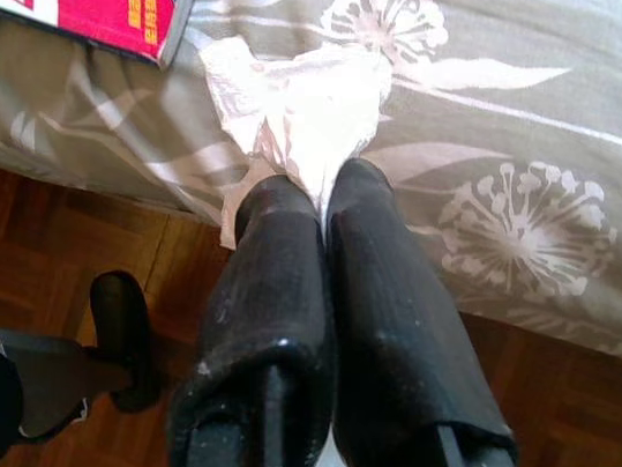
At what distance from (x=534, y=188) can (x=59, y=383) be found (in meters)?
0.439

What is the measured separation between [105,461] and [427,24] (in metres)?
0.744

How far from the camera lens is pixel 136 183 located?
256mm

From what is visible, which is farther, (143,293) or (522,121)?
(143,293)

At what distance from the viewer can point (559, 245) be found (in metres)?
0.225

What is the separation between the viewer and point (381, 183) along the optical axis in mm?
89

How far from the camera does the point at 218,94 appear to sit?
11.6cm

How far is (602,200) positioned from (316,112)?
0.589ft

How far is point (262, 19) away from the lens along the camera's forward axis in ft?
0.690

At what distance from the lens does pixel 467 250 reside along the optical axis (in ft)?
0.778

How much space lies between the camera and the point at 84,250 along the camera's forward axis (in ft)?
2.205

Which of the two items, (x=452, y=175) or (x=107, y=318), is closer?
(x=452, y=175)

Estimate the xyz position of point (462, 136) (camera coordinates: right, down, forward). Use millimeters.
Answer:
(69, -44, 213)

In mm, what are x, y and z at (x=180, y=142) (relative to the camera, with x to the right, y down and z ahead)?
(-65, -45, 228)

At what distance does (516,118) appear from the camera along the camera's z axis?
0.210 meters

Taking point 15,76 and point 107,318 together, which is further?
point 107,318

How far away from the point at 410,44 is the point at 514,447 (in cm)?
18.5
